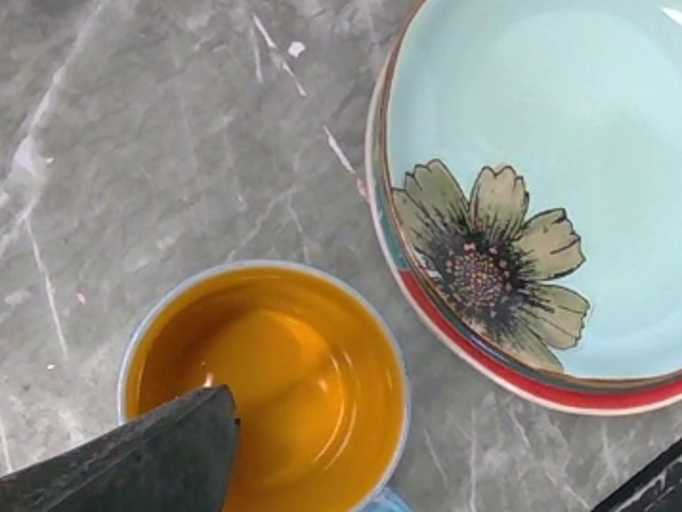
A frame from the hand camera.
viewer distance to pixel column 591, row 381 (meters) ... 0.330
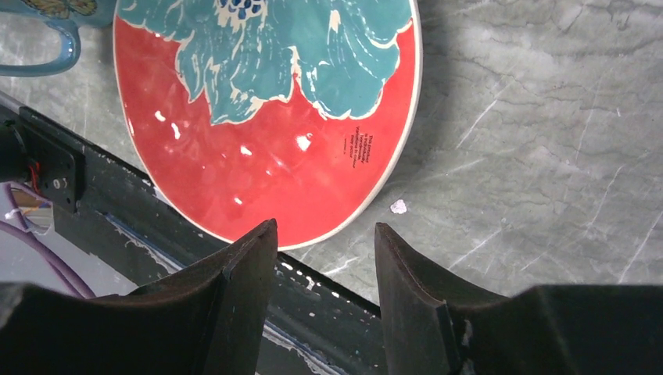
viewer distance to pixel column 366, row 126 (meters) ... 0.177
